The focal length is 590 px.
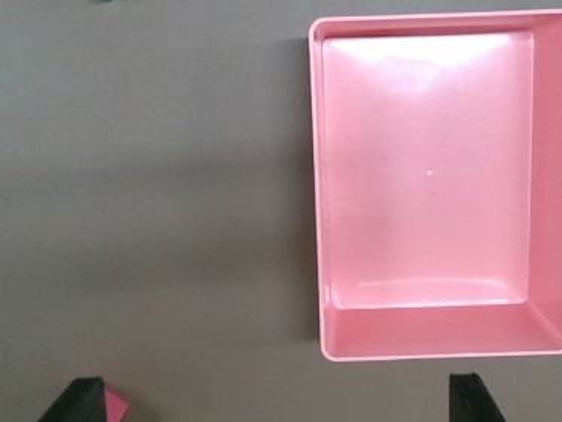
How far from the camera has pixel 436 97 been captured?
59.6 cm

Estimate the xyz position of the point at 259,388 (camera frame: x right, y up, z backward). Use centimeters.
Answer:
(-2.3, -20.5, -69.5)

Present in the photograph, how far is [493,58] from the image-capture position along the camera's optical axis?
581 millimetres

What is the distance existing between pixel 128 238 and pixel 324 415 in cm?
30.5

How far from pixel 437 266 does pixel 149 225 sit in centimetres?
32.1

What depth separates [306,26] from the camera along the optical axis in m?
0.590

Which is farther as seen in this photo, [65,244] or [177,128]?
[65,244]

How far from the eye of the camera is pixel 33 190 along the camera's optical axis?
65.8 cm

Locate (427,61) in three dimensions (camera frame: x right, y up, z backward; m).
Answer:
(0.152, 0.156, -0.588)

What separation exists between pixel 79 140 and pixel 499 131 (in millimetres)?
451

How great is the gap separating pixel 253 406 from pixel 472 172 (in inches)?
14.50

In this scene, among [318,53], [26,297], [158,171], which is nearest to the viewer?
[318,53]

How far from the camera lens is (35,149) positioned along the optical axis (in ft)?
2.121

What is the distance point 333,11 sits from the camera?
584mm

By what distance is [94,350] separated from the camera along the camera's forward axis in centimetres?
70.0

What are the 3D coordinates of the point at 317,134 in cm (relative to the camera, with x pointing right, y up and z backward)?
(3.4, 7.1, -53.5)

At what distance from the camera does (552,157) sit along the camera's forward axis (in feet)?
1.837

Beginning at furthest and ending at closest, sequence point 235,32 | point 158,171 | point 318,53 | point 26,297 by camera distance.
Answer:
point 26,297 > point 158,171 > point 235,32 > point 318,53

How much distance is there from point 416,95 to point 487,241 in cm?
17.9

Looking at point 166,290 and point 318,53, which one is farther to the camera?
point 166,290

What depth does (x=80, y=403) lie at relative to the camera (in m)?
0.140

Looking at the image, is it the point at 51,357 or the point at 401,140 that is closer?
the point at 401,140

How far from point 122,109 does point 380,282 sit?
33.8 cm
